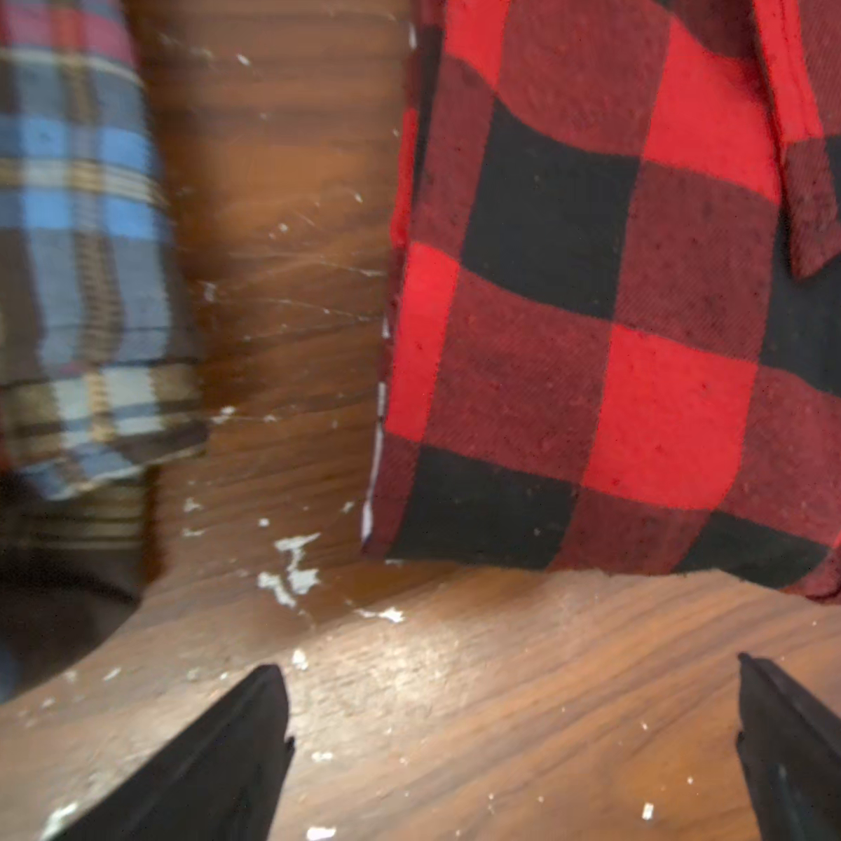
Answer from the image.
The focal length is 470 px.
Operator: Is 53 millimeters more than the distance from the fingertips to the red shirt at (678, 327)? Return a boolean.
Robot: False
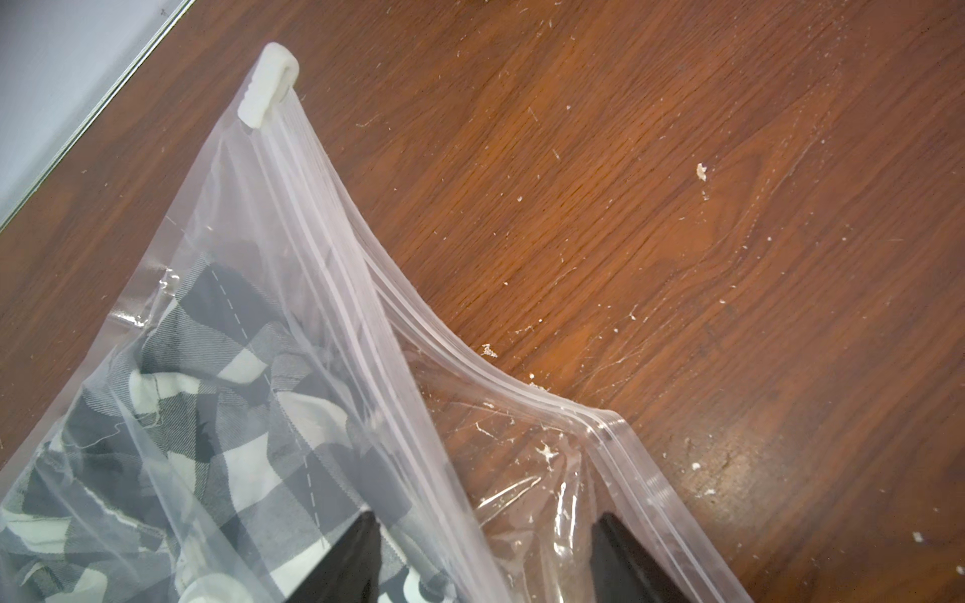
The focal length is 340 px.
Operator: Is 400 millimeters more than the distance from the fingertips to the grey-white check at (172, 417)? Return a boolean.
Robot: True
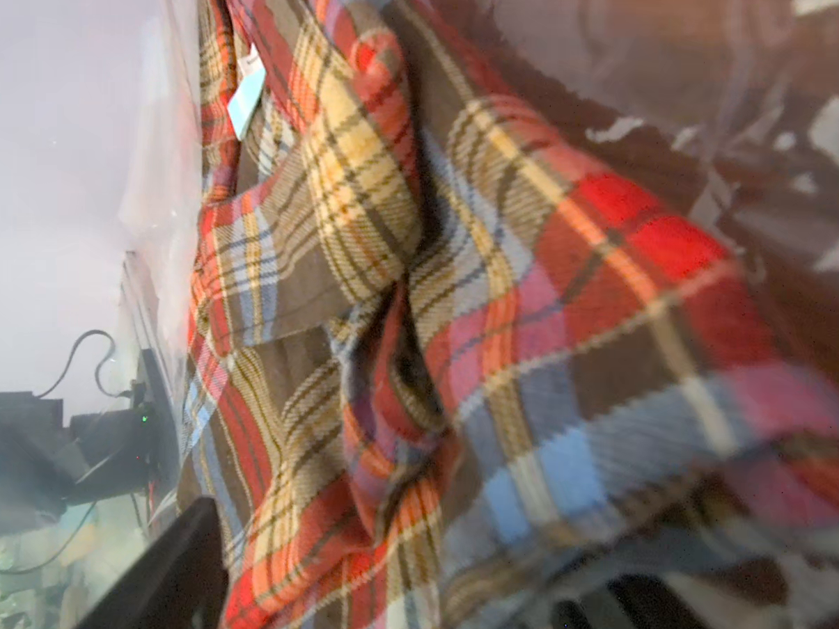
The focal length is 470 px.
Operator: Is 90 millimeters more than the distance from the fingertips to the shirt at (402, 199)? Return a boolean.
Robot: True
